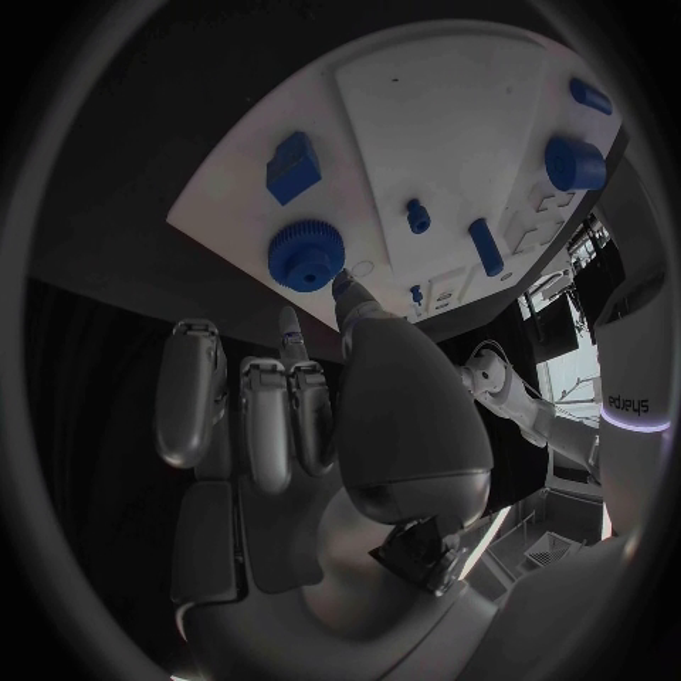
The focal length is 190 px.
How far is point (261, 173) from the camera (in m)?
0.084
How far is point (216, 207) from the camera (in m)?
0.092
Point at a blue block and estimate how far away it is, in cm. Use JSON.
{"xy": [294, 169], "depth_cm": 6.4}
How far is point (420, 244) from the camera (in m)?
0.141
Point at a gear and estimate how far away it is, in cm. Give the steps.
Location: (305, 257)
Endpoints: (306, 220), (306, 292)
Size in pixels = 292 − 220 = 72 px
Real size ≈ 4.8 cm
Distance = focal length × real size ÷ size in pixels = 190 × 4.8 ÷ 72 = 12.7 cm
